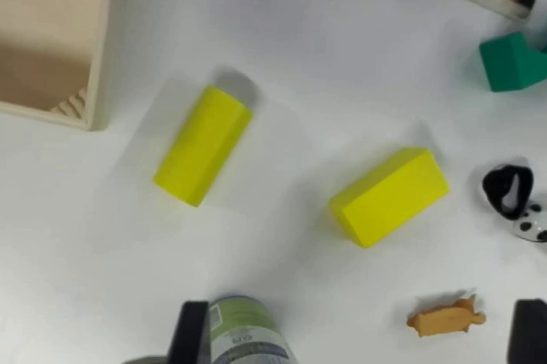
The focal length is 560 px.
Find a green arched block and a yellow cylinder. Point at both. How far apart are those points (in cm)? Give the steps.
Green arched block: at (519, 66), depth: about 30.3 cm
Yellow cylinder: at (209, 135), depth: about 28.8 cm
Offset in the image plane: about 17.0 cm
Depth offset = 30.3 - 28.8 = 1.5 cm
Straight-line distance = sqrt(offset in the image plane^2 + depth offset^2) = sqrt(17.0^2 + 1.5^2) = 17.1 cm
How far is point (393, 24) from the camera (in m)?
0.317
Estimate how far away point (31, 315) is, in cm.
32.0
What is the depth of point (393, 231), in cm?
34.1
